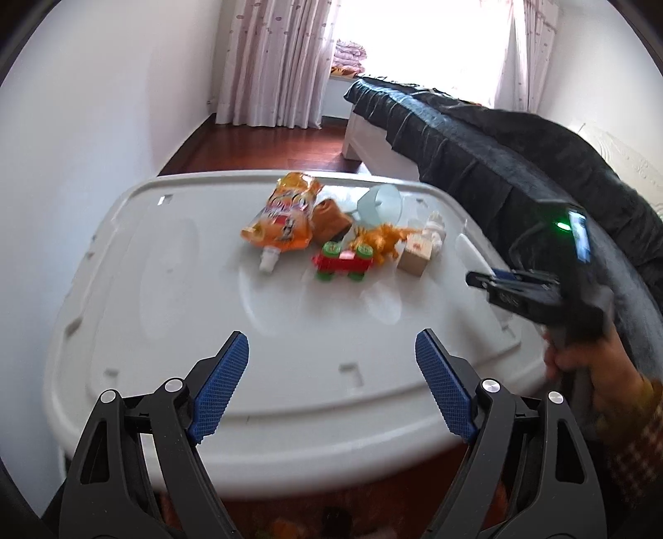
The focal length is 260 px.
**Question:** Is the point at (490, 255) less than 20 centimeters out from the lens?
**Answer:** No

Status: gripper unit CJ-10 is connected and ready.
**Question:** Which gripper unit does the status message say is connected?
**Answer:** CJ-10

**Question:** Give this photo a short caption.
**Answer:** A gripper reaches toward a small group of toys on a white table in a bedroom.

**Question:** Which of the point at (468, 220) and the point at (375, 134) is at the front, depth-wise?
**Answer:** The point at (468, 220)

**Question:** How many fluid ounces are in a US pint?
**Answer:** 16 fluid ounces

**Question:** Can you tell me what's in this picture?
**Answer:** A white plastic table holds an orange pouch, a red toy car and other small items, with two gripper jaws in front, a hand holding a black device on the right, and a bed and bright window behind.

